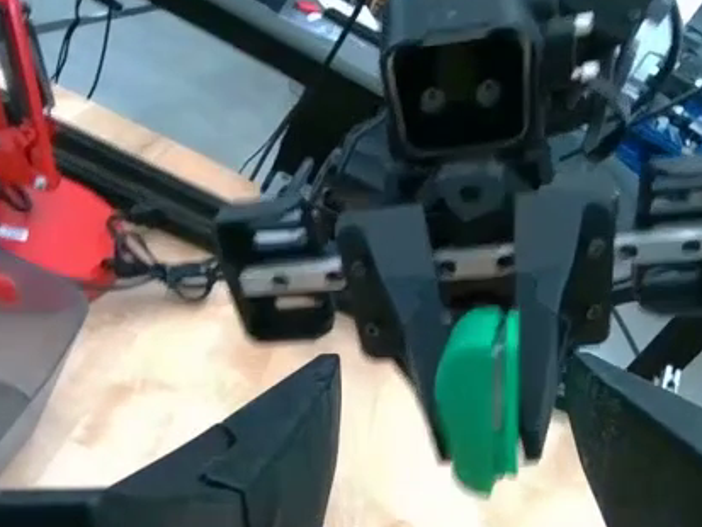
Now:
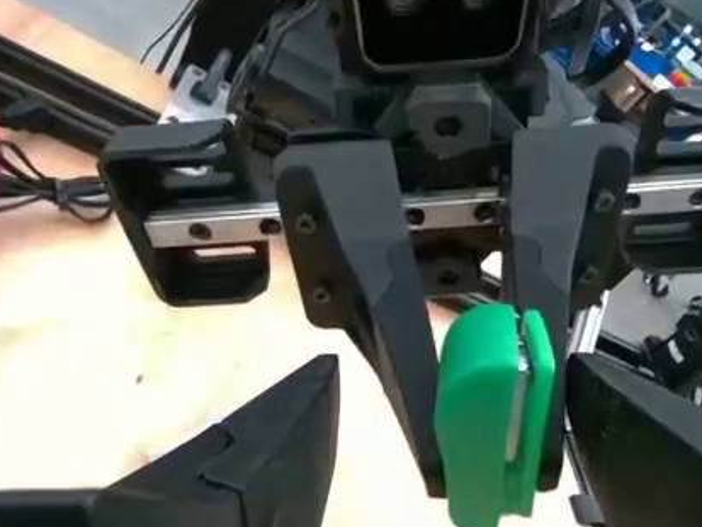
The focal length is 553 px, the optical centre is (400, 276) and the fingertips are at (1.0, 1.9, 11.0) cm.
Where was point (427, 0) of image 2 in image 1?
[450, 102]
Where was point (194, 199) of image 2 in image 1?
[277, 258]
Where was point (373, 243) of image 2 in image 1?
[406, 280]
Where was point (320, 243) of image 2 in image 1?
[368, 284]
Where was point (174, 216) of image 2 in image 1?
[261, 271]
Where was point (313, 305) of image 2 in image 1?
[366, 337]
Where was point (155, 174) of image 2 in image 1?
[251, 235]
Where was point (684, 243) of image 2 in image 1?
[691, 291]
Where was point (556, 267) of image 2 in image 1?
[548, 295]
